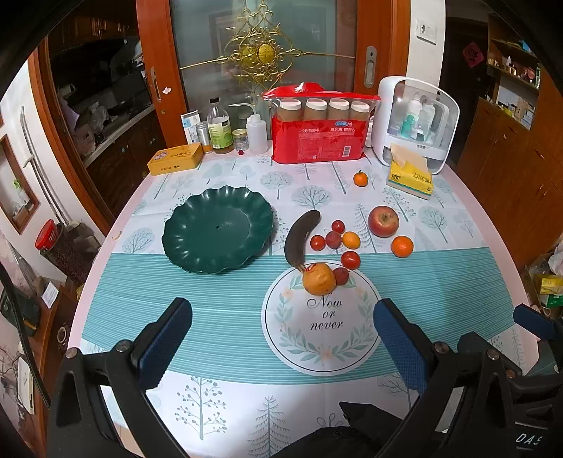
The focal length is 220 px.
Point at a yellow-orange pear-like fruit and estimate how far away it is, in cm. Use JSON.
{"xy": [318, 278], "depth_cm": 31.9}
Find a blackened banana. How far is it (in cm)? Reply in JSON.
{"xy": [301, 236], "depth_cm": 40.3}
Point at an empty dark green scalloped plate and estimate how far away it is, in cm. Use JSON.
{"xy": [218, 229], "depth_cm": 44.8}
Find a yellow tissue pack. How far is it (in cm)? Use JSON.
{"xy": [410, 178], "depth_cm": 49.0}
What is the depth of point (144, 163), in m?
1.52
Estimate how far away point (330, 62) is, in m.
0.54
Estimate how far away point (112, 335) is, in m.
0.29
